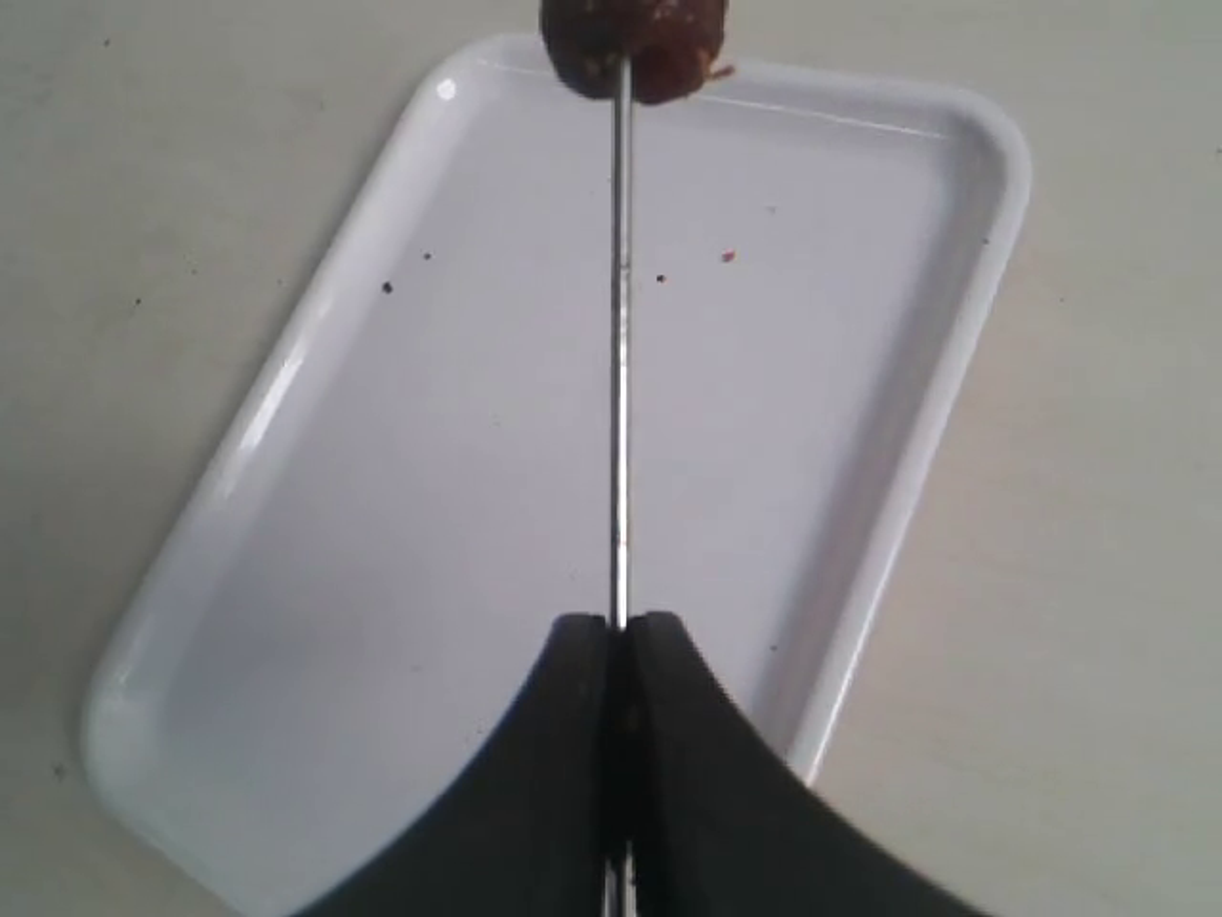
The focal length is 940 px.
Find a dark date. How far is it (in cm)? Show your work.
Pixel: (673, 39)
Opposite edges: (548, 52), (720, 52)
Size in the image = 720 - 548 = 172 px
Actual size ≈ 2.0 cm
Distance from the camera = focal length × actual size / size in the image = 940 × 2.0 / 172 = 10.9 cm
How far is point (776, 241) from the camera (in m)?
0.256
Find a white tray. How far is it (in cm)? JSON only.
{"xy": [358, 583], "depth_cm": 25.9}
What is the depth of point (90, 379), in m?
0.327
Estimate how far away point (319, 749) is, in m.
0.245
